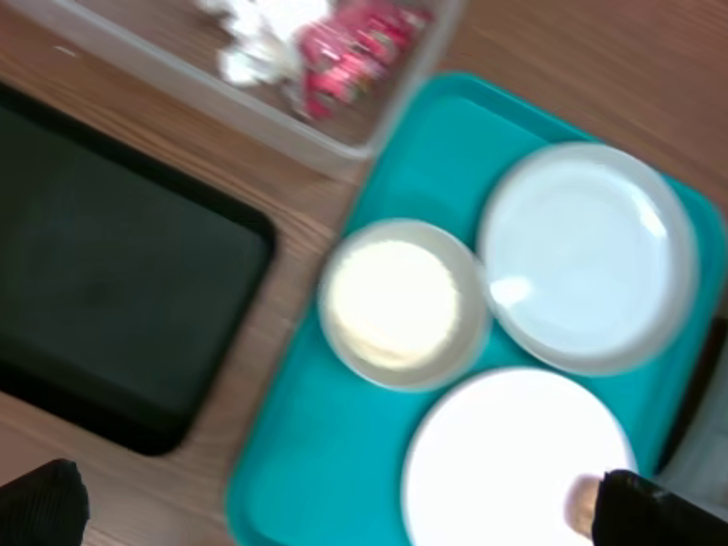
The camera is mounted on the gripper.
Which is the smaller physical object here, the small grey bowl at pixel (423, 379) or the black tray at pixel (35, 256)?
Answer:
small grey bowl
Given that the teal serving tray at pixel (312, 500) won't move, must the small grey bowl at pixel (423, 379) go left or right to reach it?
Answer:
left
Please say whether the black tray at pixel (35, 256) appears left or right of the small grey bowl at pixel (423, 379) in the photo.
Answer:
left
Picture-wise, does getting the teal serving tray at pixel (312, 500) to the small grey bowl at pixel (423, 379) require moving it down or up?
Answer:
up
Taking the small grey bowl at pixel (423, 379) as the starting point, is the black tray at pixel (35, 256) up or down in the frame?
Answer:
up
